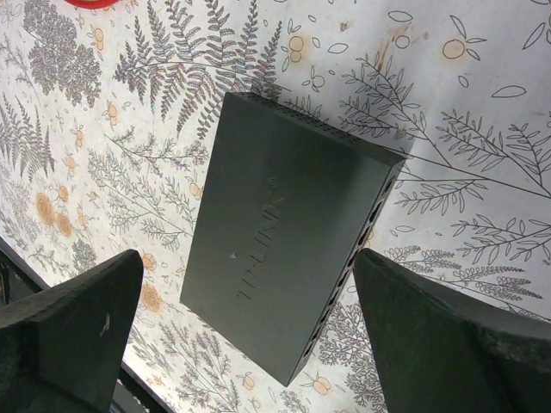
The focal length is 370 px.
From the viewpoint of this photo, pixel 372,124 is 194 millimeters away.
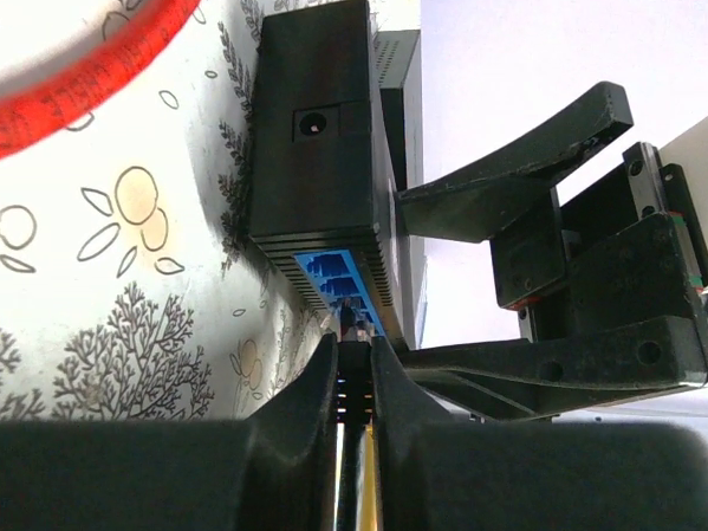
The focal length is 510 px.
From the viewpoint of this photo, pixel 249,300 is 132 millimeters away.
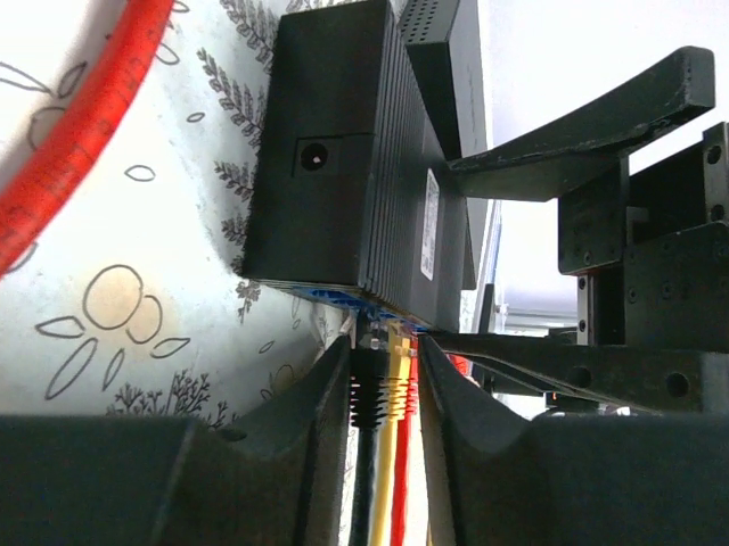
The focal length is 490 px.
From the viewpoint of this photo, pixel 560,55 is 593 millimeters away.
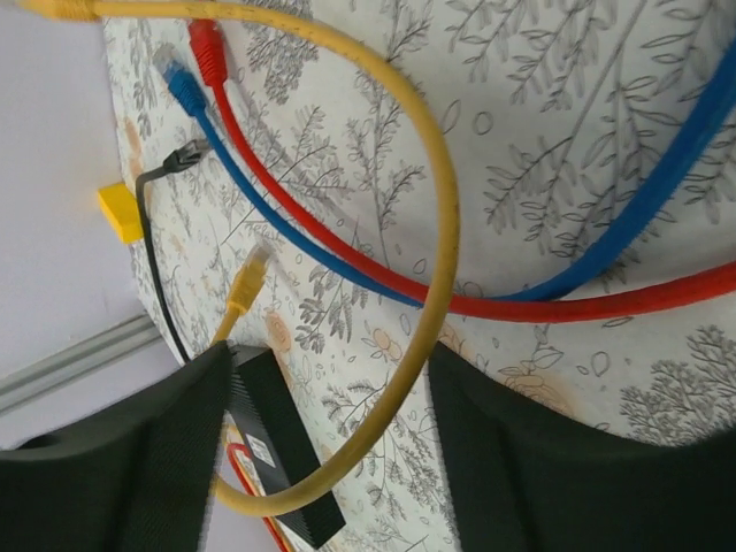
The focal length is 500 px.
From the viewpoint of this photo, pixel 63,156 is 386 millimeters away.
